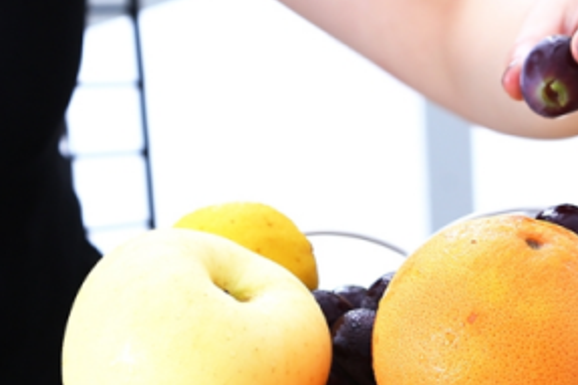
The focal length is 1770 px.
Looking at this photo, is the grape held in hand or point (146,371) farther from where the picture was taken?

grape held in hand

Depth to point (212,218), please. Use mm. Number only.

653

Does point (572,383) fall at a range of less than 400 millimetres from the camera? Reply YES or NO.

NO

please estimate depth for point (522,313)
Use mm. Number only.

552

Find the distance between point (146,371) and the grape held in hand at (554,79). Use mm. Number only.

212

Please give distance of point (572,383) from point (522,313). Use mm. Number only.

27

